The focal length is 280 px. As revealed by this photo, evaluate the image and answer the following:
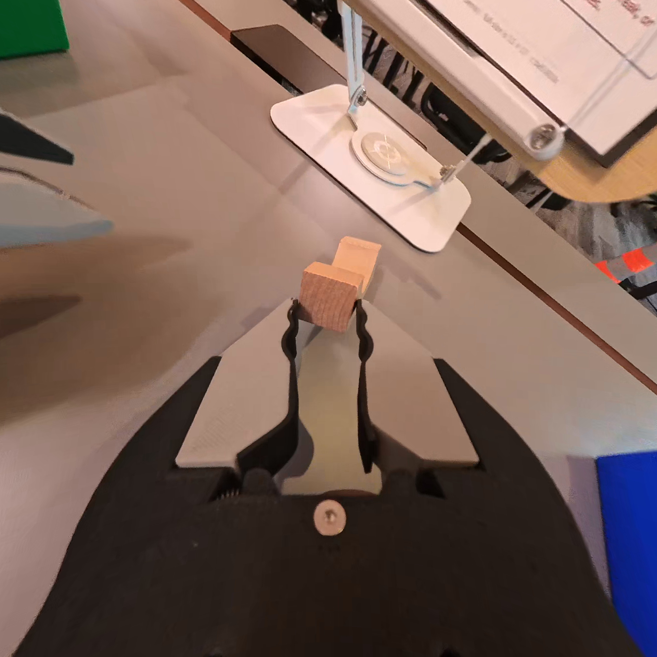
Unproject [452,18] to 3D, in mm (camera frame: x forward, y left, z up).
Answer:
(157, -71, 177)

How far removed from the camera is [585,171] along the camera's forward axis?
0.171 m

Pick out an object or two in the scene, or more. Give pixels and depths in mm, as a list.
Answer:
- light wooden arch block (329, 304): 135 mm
- grey table (178, 320): 166 mm

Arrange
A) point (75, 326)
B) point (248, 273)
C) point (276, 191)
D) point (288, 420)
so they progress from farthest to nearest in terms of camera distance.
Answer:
point (276, 191)
point (248, 273)
point (75, 326)
point (288, 420)

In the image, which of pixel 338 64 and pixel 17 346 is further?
pixel 338 64

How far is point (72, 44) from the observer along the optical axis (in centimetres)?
22.1

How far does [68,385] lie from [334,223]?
0.215 m

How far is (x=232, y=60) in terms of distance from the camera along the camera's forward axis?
29.3 cm

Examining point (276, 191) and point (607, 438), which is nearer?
point (276, 191)

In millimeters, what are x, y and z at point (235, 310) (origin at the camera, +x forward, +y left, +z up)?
(182, 61, 12)

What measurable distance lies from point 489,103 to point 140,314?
235 mm

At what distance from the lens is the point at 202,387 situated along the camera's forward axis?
0.082 meters

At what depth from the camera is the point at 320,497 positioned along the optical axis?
53mm

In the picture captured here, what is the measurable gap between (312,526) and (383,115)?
1.456ft

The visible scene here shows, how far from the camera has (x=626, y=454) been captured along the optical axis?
229mm

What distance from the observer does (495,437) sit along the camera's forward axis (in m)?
0.068

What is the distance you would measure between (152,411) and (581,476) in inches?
13.04

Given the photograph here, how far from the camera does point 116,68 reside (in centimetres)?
22.9
